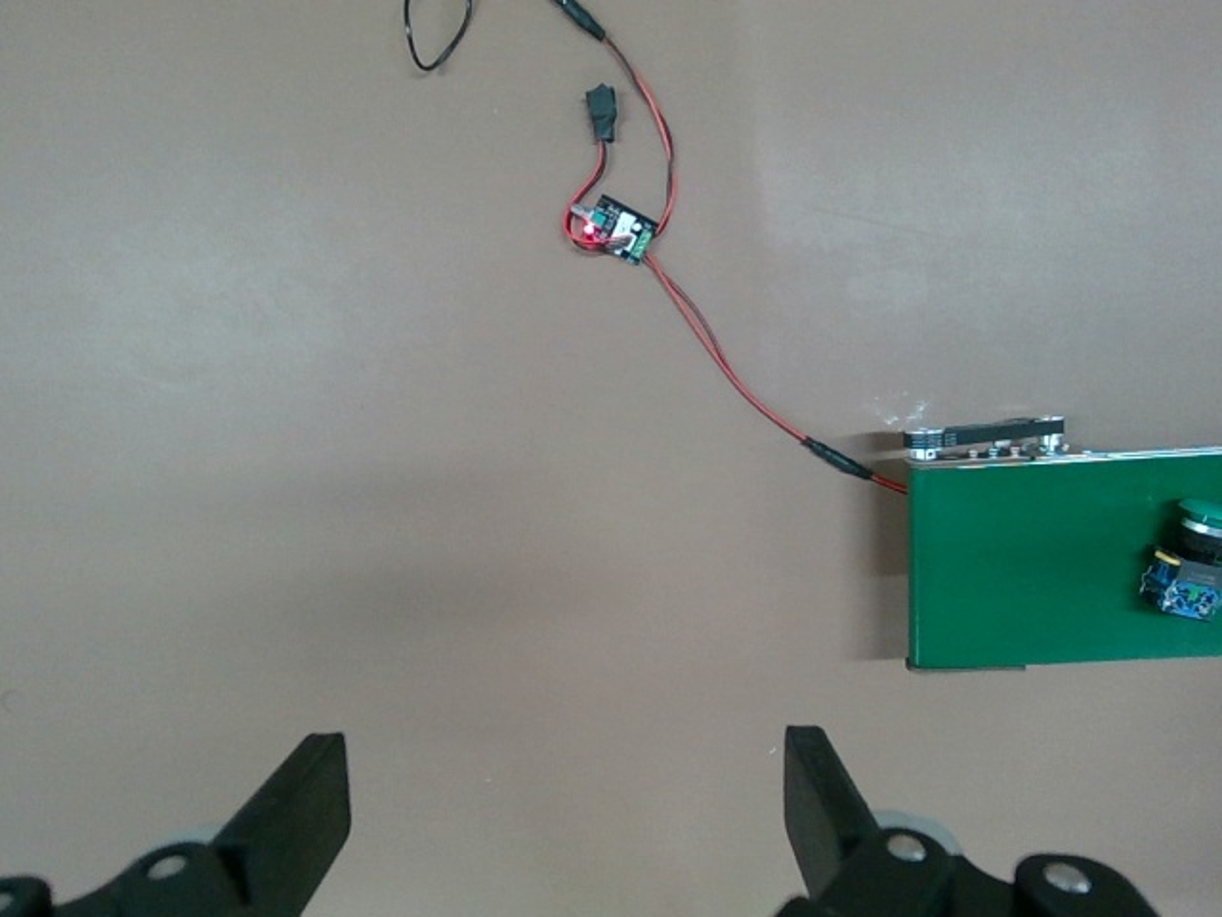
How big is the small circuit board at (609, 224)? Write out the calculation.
Real size ≈ 5.3 cm
Edge pixels: (586, 212), (649, 245)
Size in the image = √((649 - 586)² + (245 - 212)²) = 71 px
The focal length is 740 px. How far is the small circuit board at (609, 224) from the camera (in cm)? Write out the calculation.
Distance = focal length · real size / size in the image = 740 · 5.3 / 71 = 55.2 cm
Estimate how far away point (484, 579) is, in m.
0.62
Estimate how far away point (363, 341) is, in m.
0.59
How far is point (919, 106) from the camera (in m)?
0.54
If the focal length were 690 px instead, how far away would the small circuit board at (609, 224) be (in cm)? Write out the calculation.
Distance = focal length · real size / size in the image = 690 · 5.3 / 71 = 51.5 cm
